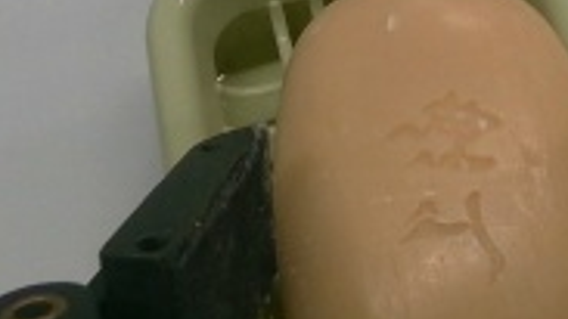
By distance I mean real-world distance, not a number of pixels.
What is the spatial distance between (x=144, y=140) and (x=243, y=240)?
81 mm

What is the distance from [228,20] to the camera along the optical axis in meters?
0.14

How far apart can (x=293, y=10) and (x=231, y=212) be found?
7.4 centimetres

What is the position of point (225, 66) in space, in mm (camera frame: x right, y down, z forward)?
(-12, -20, 146)

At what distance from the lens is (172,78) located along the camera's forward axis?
0.414ft

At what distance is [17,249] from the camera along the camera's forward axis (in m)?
0.15

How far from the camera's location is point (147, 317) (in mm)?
69

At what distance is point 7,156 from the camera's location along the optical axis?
16.0cm

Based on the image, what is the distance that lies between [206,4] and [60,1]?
55 millimetres

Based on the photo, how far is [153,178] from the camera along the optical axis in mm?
154

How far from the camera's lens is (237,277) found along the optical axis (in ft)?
0.26

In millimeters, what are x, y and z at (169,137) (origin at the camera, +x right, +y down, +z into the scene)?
(-19, -4, 123)

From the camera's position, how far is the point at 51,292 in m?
0.07

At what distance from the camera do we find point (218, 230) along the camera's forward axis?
0.248ft

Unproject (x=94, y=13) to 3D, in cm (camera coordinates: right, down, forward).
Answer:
(-4.4, -3.5, 17.1)
